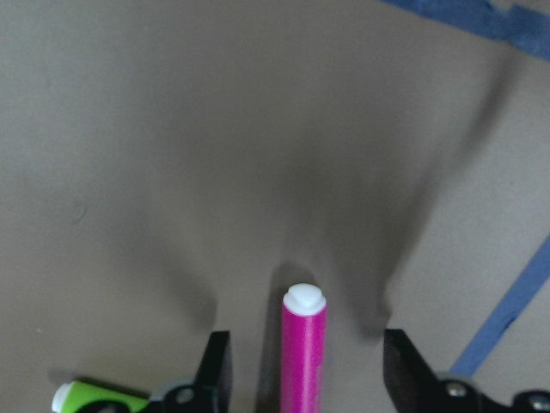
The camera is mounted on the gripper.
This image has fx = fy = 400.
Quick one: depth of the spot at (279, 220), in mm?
136 mm
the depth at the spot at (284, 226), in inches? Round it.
5 in
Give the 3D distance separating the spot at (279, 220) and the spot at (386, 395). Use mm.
94 mm
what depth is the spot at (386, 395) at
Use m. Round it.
0.17 m
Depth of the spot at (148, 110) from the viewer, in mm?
123 mm
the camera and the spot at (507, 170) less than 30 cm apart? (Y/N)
Y
